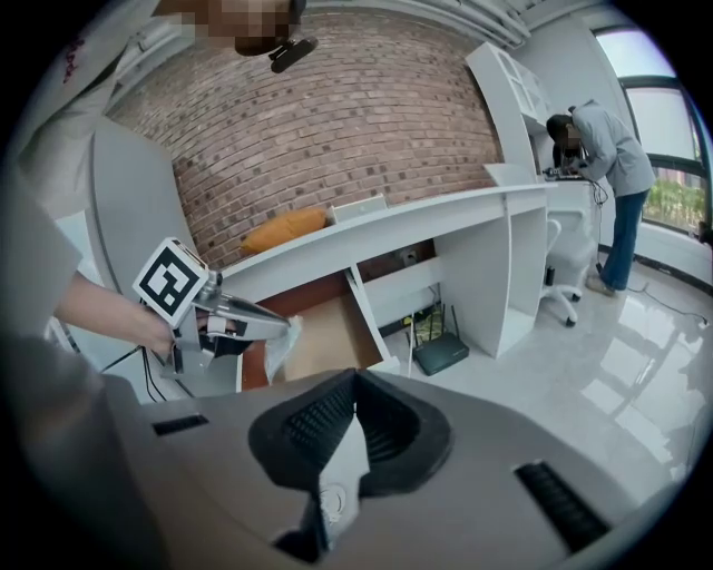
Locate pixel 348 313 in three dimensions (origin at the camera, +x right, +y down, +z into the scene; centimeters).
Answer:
(-2.8, 7.2, 45.5)

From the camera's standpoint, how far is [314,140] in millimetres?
665

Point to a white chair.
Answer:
(563, 273)

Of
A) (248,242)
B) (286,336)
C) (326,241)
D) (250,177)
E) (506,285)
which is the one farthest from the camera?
(250,177)

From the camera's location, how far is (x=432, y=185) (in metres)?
0.874

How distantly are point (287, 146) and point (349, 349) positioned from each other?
937mm

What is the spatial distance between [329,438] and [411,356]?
0.867 m

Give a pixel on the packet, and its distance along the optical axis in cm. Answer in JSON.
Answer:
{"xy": [280, 344], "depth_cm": 22.7}

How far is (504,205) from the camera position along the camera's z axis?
392 mm

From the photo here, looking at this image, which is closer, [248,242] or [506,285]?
[506,285]

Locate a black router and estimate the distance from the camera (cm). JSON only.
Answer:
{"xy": [445, 355], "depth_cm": 73.9}

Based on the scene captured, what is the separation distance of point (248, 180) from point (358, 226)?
74.8 cm

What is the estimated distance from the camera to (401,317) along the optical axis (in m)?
1.029

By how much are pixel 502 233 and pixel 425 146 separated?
0.744 meters

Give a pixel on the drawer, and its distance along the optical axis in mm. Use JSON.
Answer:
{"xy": [329, 328], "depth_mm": 434}

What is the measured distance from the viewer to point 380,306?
95.8 cm

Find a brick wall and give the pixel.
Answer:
(335, 124)

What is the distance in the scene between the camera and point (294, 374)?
1.174 ft

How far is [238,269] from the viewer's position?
25.5 centimetres

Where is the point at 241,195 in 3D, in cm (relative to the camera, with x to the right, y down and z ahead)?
(-57.8, -45.3, 66.9)

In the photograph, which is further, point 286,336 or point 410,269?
point 410,269

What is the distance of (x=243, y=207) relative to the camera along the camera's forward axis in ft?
2.268
